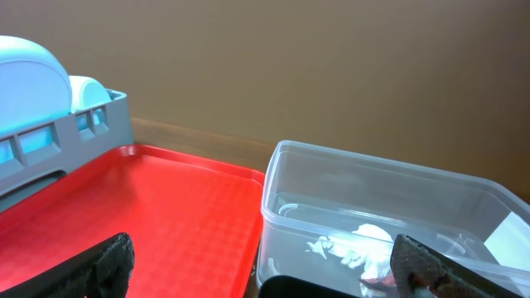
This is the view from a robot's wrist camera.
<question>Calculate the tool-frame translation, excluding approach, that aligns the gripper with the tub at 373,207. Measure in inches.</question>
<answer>right by 6.6 / down by 7.2</answer>
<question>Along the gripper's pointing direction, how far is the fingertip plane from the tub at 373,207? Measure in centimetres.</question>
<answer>26.7</answer>
